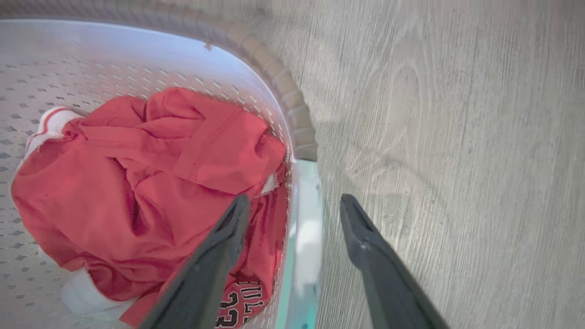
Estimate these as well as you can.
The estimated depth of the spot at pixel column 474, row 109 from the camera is 239 mm.
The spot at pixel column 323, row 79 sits 249 mm from the camera.
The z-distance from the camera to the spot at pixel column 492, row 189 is 236 mm.
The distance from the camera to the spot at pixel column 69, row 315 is 189 mm.
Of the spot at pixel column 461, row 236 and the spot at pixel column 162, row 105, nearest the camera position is the spot at pixel column 162, row 105.
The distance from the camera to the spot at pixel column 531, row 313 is 228 mm.
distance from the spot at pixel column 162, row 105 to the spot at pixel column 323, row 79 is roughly 162 mm
